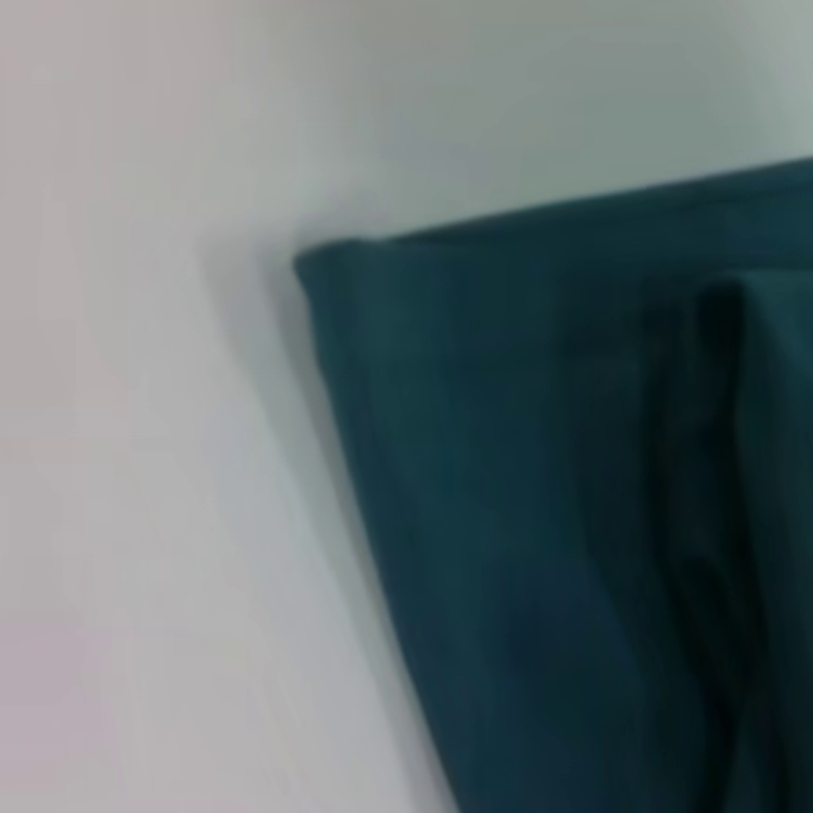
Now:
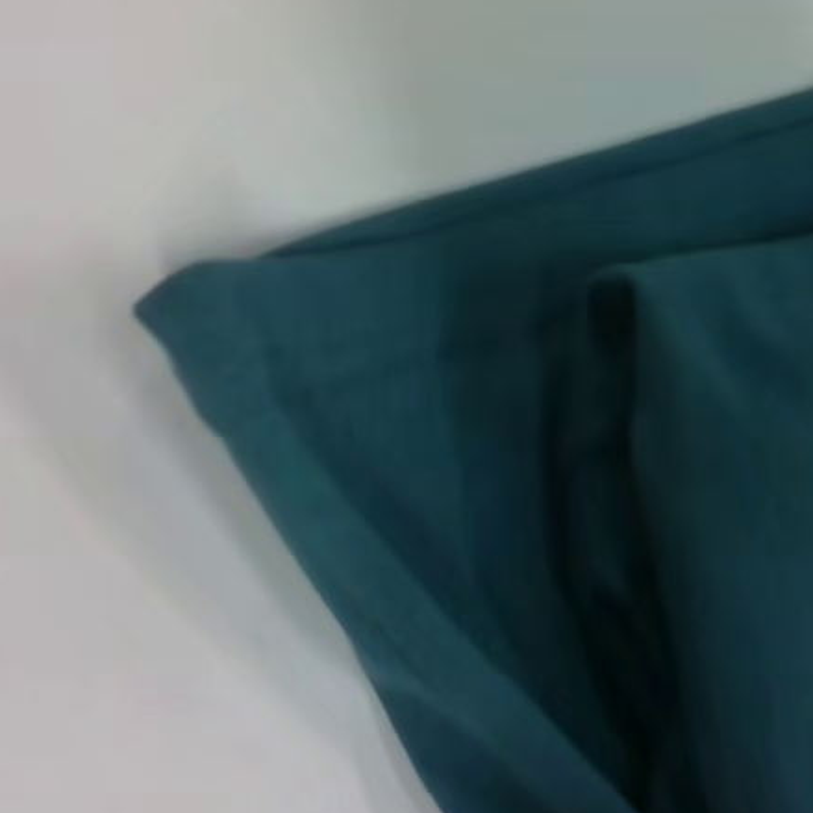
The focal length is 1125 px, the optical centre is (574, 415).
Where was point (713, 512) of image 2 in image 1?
[805, 498]
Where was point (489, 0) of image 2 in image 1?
[607, 37]
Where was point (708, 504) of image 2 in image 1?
[800, 491]
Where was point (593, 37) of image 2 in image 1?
[693, 79]
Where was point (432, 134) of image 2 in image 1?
[554, 147]
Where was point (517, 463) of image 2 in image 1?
[617, 449]
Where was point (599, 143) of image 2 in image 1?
[695, 172]
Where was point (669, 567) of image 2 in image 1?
[762, 547]
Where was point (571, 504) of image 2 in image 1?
[666, 489]
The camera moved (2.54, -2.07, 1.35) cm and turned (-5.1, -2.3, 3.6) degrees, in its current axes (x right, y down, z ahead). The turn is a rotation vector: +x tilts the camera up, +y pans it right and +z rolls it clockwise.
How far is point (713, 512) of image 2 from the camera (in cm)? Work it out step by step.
In image 1: (805, 498)
Lens distortion: small
Corrected for the turn = (805, 498) rotated by (5.1, 2.3, -3.6) degrees = (854, 382)
Disparity in x = 854 − 713 = 141 px
Pixels from centre = 854 − 574 = 280 px
Depth = (focal length × move right − pixels from centre × move ahead) / disparity = (1125 × 2.54 − 280 × 1.35) / 141 = (2857.5 − 378) / 141 = 2479.5 / 141 = 17.6 cm
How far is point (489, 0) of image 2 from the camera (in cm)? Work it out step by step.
In image 1: (607, 37)
Lens distortion: small
Corrected for the turn = (607, 37) rotated by (5.1, 2.3, -3.6) degrees = (626, -82)
Disparity in x = 626 − 489 = 137 px
Pixels from centre = 626 − 574 = 52 px
Depth = (focal length × move right − pixels from centre × move ahead) / disparity = (1125 × 2.54 − 52 × 1.35) / 137 = (2857.5 − 70.2) / 137 = 2787.3 / 137 = 20.3 cm
